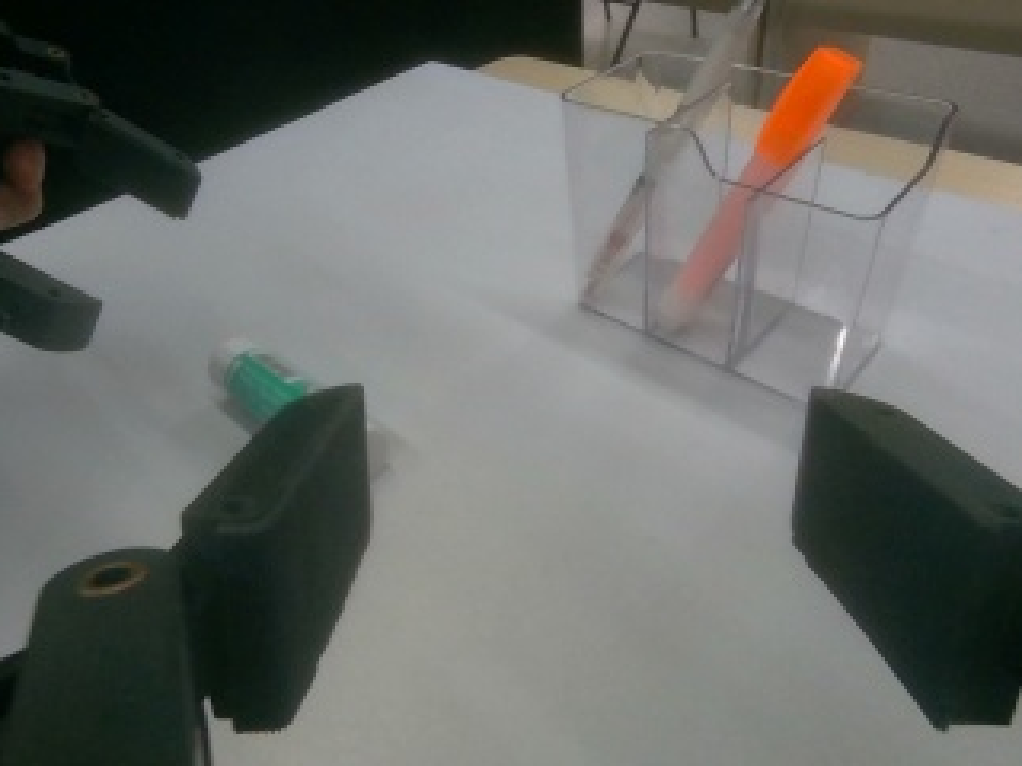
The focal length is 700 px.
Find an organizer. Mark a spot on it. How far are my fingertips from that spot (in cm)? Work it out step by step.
Where the fingertips would meet: at (574, 423), depth ≈ 11.2 cm
Organizer: at (790, 317), depth ≈ 25.3 cm
Forward = object depth - fingertip depth = 25.3 - 11.2 = 14.1 cm
Right of the fingertips ≈ 9.0 cm
Down from the fingertips ≈ -3.0 cm
Straight-line distance = √(forward² + right² + down²) = √(14.1² + 9.0² + (-3.0)²) = 17.0 cm
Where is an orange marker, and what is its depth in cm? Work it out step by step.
Pixel: (816, 90)
Edges: (665, 327), (839, 52)
Size in the image = √((839 - 665)² + (327 - 52)²) = 325 px
Physical size ≈ 11.9 cm
Distance = focal length × physical size / size in the image = 700 × 11.9 / 325 = 25.6 cm
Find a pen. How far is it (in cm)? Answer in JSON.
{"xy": [729, 46], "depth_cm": 26.6}
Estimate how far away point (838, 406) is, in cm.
9.1
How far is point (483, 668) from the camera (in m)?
0.210
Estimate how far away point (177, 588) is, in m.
0.062
